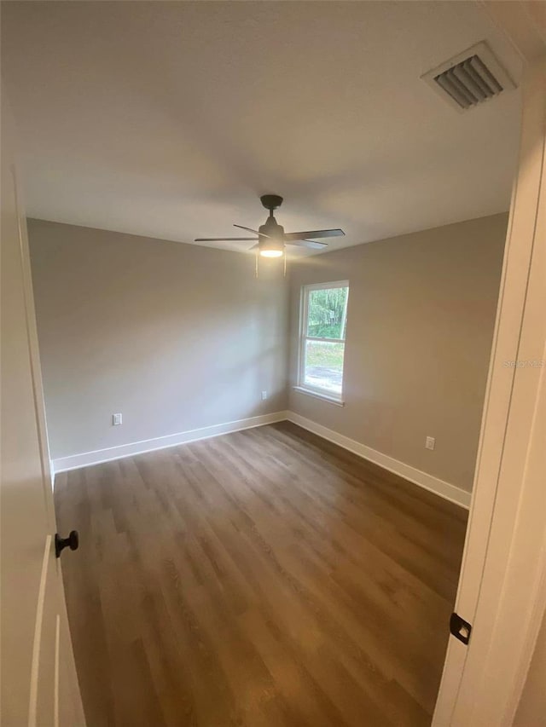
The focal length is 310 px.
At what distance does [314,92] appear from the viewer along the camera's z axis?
3.74 feet

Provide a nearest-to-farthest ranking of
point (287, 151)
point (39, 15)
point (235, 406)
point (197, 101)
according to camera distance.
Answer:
1. point (39, 15)
2. point (197, 101)
3. point (287, 151)
4. point (235, 406)

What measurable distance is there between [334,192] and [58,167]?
64.6 inches

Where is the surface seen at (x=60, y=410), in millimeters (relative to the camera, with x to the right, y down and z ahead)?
(-2077, 458, 2990)

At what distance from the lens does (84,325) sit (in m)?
3.01

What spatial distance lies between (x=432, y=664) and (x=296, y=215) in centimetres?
287

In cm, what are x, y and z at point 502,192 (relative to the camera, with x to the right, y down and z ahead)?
(145, -108, 193)

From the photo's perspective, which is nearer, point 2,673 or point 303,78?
point 2,673

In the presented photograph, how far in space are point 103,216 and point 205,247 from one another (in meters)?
1.16

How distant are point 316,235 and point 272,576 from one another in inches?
87.6

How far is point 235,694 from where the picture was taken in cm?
130

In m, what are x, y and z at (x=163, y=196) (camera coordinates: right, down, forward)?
(-0.76, -1.16, 2.13)

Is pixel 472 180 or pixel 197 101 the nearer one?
pixel 197 101

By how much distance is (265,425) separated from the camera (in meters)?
4.38

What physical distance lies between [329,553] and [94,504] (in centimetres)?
193

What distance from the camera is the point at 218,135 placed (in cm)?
140

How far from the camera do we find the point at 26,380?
0.64 meters

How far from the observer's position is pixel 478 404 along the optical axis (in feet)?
8.21

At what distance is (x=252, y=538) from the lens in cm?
219

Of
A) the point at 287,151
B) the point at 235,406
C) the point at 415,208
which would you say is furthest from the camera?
the point at 235,406

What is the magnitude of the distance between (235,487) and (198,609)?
118 cm

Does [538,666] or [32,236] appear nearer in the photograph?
[538,666]

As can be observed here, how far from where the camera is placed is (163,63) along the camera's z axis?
3.37 ft
